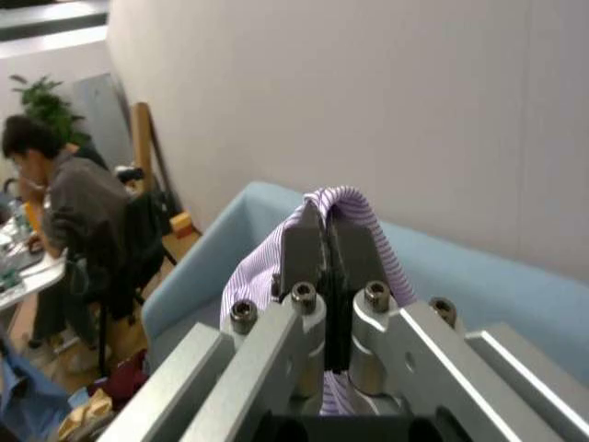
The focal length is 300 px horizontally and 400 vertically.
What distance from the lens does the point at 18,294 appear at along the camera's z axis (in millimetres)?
1204

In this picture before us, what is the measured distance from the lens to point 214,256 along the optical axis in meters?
1.371

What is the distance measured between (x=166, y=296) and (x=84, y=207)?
0.559m

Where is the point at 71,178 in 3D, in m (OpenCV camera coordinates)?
(-1.037, -0.155, 1.384)

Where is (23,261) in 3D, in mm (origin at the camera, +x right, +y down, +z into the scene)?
(-1261, 139, 1381)

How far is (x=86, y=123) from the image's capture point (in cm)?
352.1

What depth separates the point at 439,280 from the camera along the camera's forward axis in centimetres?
69.1

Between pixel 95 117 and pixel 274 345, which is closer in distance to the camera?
pixel 274 345

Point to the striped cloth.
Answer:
(354,207)

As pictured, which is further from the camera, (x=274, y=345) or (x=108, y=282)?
(x=108, y=282)

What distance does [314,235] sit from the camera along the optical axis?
12.2 cm

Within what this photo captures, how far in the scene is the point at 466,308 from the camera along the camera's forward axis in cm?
64.9

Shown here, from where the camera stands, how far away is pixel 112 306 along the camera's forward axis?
1726mm

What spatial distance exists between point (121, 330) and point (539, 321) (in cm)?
214.5

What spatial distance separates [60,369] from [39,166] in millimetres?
1047

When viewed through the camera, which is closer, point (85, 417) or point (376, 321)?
point (376, 321)

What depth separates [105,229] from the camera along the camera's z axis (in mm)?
1470

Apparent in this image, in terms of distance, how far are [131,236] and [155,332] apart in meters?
0.522
